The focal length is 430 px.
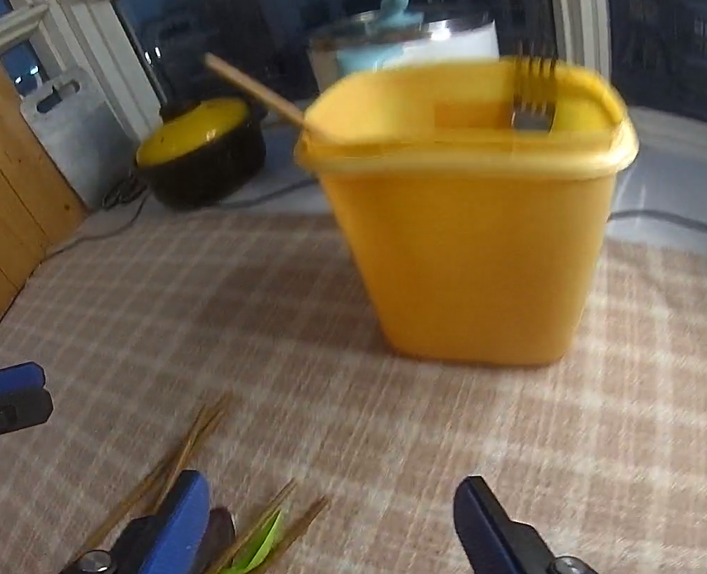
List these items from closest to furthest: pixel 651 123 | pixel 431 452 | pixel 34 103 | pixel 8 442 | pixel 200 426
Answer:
pixel 431 452 → pixel 200 426 → pixel 8 442 → pixel 651 123 → pixel 34 103

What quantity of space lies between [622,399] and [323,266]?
23.2 centimetres

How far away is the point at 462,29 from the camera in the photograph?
0.928ft

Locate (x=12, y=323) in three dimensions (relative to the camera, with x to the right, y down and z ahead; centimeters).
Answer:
(-44.0, 2.7, 43.1)

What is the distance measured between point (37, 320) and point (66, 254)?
136 millimetres

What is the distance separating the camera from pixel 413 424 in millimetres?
221

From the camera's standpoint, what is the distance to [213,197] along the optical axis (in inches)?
18.37

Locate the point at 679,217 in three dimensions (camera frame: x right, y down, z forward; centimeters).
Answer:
(28.6, -7.5, 29.9)

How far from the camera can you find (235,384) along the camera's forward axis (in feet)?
0.883

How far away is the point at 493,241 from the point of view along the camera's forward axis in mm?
168

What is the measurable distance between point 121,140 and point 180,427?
0.593 meters

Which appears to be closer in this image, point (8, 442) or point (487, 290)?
point (487, 290)

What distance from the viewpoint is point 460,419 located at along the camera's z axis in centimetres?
21.6

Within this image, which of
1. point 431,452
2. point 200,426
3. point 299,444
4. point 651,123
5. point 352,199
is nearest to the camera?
point 352,199

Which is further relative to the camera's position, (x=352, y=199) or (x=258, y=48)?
(x=258, y=48)

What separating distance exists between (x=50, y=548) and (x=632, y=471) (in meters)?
0.362

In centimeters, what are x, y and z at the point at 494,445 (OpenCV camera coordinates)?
(7.3, 7.8, 20.1)

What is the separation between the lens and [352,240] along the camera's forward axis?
0.200 m

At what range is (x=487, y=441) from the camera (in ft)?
0.668

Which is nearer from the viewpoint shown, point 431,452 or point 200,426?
point 431,452

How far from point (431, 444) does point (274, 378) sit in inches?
4.32

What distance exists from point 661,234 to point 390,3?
0.295 metres

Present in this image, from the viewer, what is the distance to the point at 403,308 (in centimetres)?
22.2
